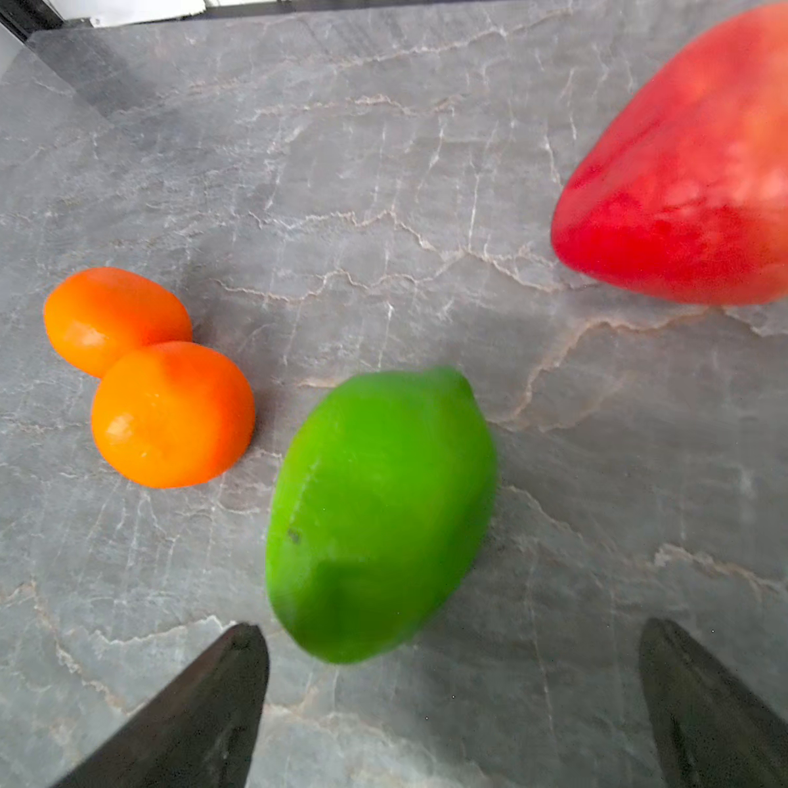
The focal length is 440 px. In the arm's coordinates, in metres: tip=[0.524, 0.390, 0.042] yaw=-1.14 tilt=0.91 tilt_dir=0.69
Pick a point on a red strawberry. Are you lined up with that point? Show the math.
Red strawberry: at (722, 156)
Where the gripper would land, going straight down: (474, 633)
Gap right in the image ≈ 0.065 m
Gap up in the image ≈ 0.082 m
Image right, in the arm's axes = (cos(yaw), sin(yaw)) = (cos(-1.14), sin(-1.14)) = (0.418, -0.909)
Image up, in the arm's axes = (-sin(yaw), cos(yaw)) = (0.909, 0.418)
Move = gap right × image right + gap up × image up = 0.065 × (0.418, -0.909) + 0.082 × (0.909, 0.418) = (0.102, -0.025) m
Target = tip + move = (0.524, 0.390) + (0.102, -0.025) = (0.626, 0.365) m
Distance to move = √(0.102² + (-0.025)²) = 0.105 m
Lined up (within 0.02 m)? 0.105 ≥ 0.02, so no
